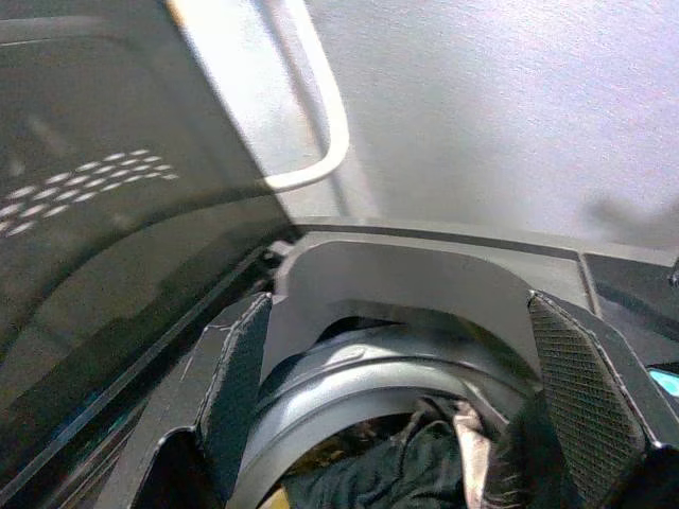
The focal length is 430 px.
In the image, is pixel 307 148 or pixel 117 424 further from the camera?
pixel 307 148

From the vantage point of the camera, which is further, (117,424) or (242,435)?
(117,424)

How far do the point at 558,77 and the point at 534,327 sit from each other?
0.562m

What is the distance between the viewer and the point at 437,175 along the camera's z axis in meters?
0.729

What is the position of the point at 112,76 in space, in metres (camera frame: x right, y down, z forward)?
(-0.158, -0.122, 0.295)

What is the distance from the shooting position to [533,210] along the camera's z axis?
675 millimetres

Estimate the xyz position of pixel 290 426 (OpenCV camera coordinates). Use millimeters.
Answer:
(-54, 180, 443)

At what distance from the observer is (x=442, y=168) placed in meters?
0.715

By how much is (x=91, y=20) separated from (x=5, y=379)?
236 mm

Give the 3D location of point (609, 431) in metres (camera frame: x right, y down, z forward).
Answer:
(0.047, 0.031, 0.074)

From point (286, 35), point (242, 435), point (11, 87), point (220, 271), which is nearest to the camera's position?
point (242, 435)

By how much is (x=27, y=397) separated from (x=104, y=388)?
0.159ft

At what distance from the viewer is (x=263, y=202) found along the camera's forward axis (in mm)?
412

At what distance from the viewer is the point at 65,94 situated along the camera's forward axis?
0.891 feet

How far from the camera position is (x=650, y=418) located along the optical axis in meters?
0.068

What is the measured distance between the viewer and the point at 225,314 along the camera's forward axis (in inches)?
3.83

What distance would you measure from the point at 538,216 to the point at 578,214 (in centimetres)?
5.7

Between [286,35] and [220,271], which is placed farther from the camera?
[286,35]

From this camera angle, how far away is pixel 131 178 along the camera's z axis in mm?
311

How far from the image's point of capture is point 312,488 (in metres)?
0.439

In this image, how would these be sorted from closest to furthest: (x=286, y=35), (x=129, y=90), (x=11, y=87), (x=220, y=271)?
(x=11, y=87)
(x=129, y=90)
(x=220, y=271)
(x=286, y=35)

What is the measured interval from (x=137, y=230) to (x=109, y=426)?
0.144 metres

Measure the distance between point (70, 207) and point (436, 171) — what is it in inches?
22.38
